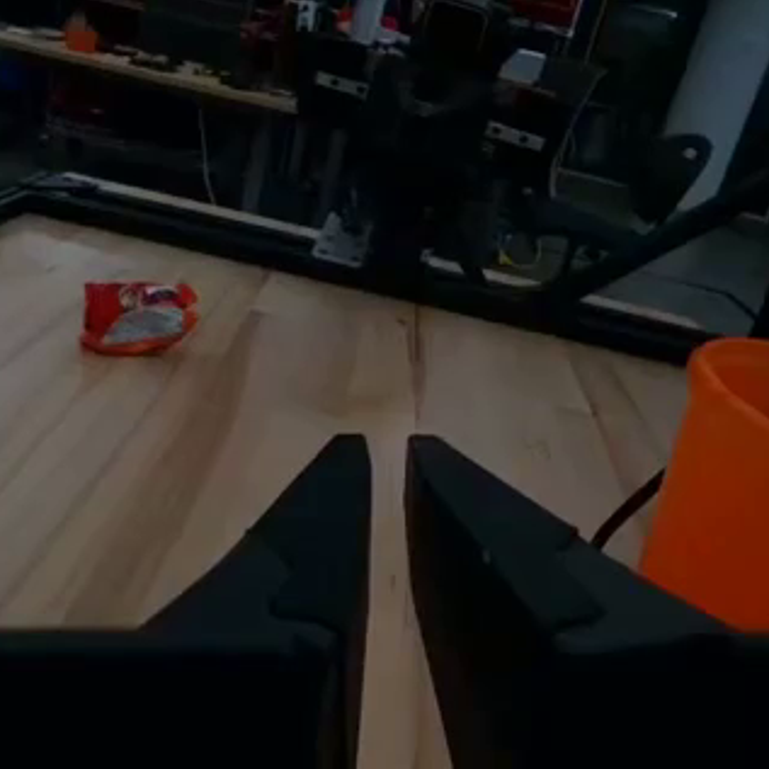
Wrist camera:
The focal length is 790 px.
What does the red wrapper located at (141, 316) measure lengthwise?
Probably 0.074 metres.
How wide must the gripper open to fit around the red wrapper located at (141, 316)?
Somewhere near 0.051 metres.
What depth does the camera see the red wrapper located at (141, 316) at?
Maybe 0.528 metres.
